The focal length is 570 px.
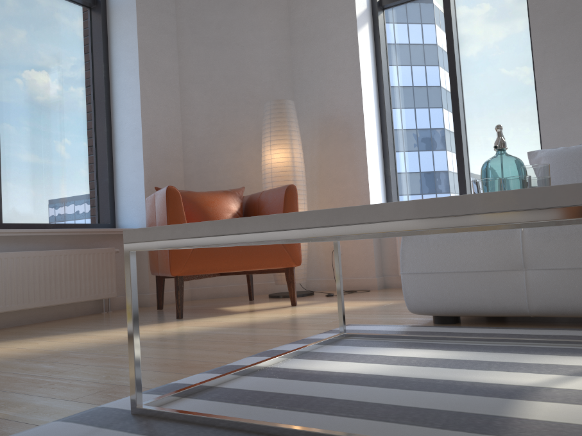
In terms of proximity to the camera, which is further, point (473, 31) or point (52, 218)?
point (473, 31)

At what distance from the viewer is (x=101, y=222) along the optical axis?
14.8ft

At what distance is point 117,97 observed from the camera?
4518 mm

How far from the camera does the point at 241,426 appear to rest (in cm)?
116

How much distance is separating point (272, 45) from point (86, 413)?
4137 mm

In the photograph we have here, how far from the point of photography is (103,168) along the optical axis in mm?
4515

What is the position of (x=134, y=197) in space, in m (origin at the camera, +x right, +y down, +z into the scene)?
(-1.22, -0.16, 4.40)

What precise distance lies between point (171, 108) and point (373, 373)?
11.7ft

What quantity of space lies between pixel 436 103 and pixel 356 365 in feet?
11.6

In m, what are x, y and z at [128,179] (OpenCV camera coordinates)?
(-1.27, -0.30, 4.44)

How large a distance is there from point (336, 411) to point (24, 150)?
11.6 feet

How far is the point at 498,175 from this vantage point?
65.7 inches

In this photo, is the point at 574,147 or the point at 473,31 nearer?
the point at 574,147

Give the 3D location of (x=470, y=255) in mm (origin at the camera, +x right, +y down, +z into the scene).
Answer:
(740, 154, 2361)

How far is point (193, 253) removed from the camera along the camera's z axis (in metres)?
3.38

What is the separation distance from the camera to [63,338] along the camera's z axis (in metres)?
2.83

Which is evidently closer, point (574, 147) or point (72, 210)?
point (574, 147)

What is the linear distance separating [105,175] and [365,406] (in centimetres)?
369

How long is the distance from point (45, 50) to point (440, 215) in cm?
409

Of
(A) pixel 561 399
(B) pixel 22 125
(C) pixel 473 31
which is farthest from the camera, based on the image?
(C) pixel 473 31

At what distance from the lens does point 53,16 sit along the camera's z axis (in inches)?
170

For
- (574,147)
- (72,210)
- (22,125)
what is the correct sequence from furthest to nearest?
(72,210)
(22,125)
(574,147)

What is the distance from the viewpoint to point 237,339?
2.45 metres
